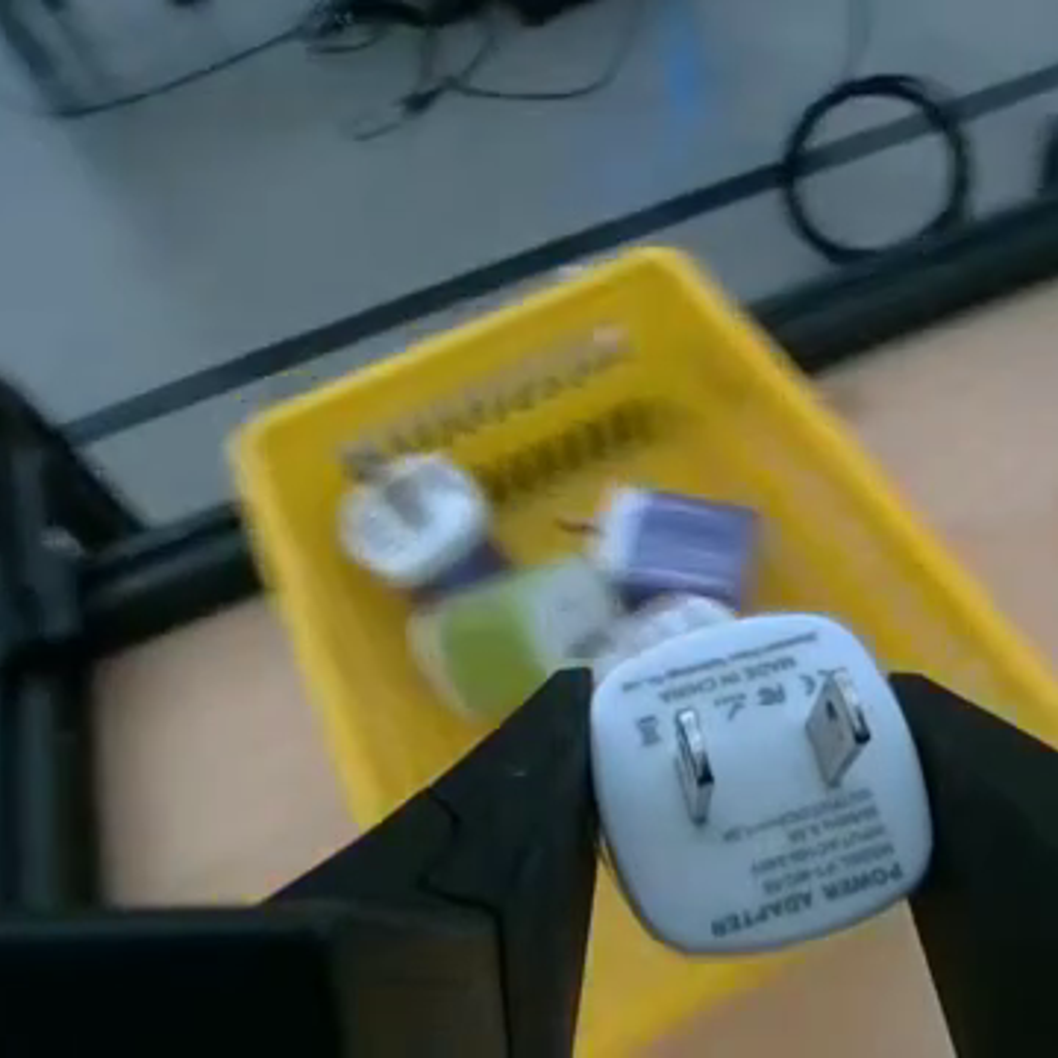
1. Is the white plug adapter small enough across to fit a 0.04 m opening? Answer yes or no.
Yes
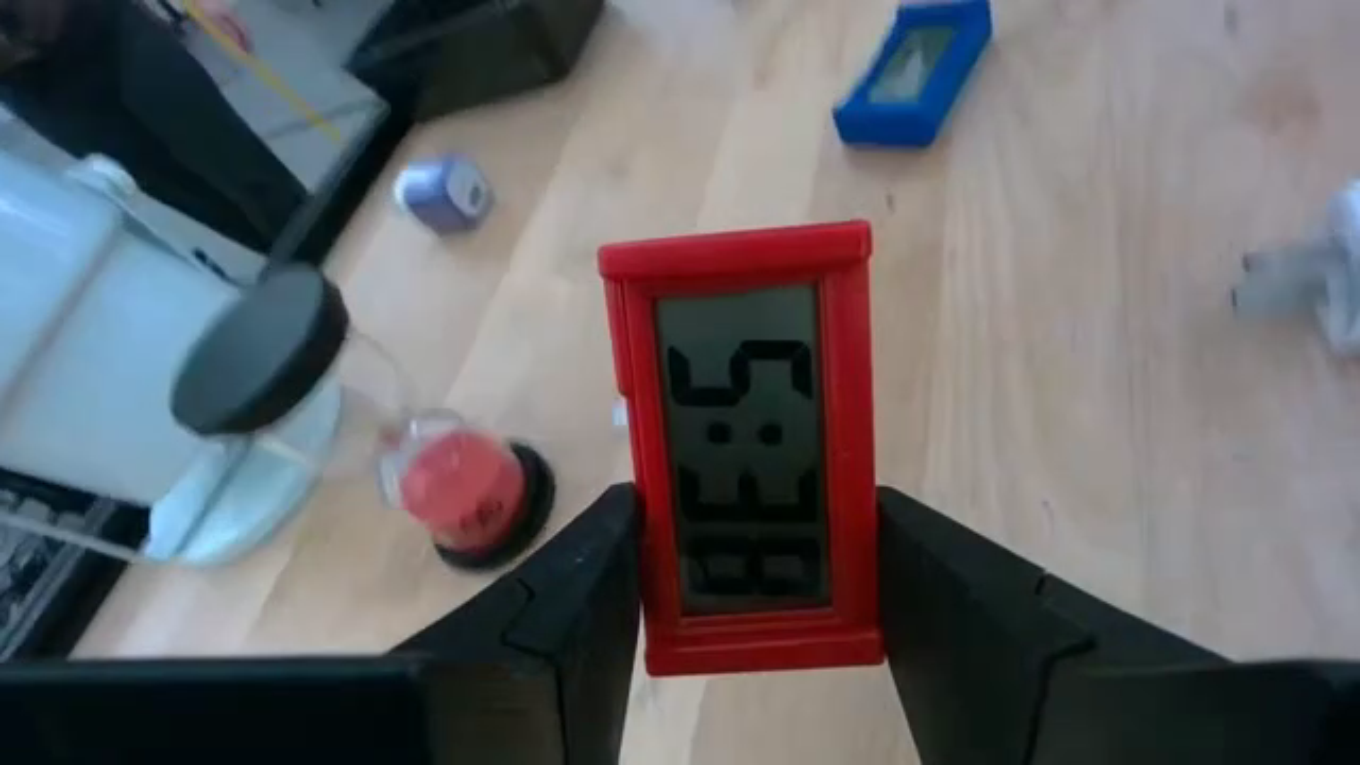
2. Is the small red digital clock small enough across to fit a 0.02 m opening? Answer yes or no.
No
